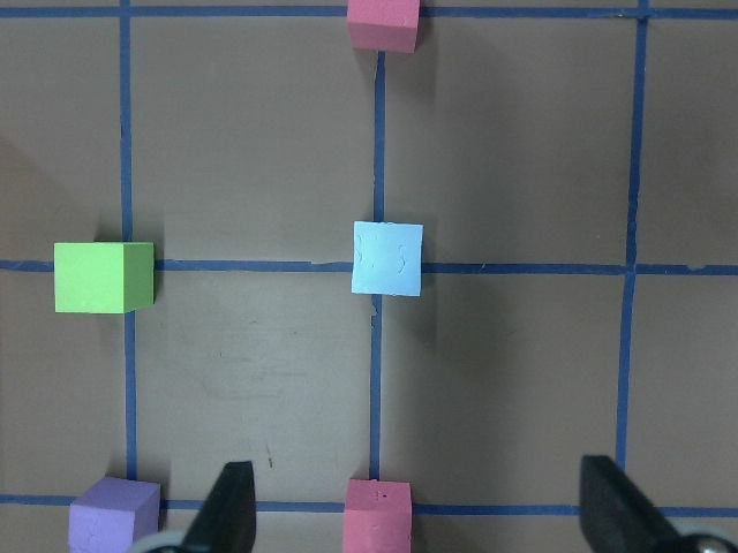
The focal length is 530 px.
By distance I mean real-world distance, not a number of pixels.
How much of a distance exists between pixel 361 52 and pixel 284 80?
0.076 m

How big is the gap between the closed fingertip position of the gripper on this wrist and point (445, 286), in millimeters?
359

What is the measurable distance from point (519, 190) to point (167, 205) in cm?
33.4

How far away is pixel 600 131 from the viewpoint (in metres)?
0.499

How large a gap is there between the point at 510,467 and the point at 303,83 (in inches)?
16.46

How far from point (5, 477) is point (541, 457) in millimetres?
532

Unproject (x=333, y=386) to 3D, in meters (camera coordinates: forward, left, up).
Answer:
(0.520, 0.037, -0.105)

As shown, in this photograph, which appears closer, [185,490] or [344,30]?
[344,30]

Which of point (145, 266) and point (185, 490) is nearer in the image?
point (145, 266)

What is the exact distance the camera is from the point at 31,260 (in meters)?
0.516

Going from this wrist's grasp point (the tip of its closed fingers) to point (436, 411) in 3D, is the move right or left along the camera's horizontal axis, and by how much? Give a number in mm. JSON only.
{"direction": "right", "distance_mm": 50}

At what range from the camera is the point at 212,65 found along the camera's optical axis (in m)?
0.500

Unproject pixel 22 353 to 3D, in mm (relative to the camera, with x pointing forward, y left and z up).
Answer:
(522, 342, -73)

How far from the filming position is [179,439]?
0.526 meters

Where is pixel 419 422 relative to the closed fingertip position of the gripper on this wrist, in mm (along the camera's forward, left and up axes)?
(360, -33, -83)

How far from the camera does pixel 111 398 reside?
1.719 feet

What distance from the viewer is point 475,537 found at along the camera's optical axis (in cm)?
52.8

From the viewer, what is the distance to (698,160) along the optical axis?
50.0 cm

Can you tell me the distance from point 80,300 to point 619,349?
493mm

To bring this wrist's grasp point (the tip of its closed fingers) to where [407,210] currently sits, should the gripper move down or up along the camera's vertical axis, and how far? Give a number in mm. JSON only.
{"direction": "up", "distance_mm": 122}

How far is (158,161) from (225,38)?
131mm

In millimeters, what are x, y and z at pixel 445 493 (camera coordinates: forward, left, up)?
(525, -72, -211)

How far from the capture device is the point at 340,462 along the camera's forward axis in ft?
1.722

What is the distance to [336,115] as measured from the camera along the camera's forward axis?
1.647 ft
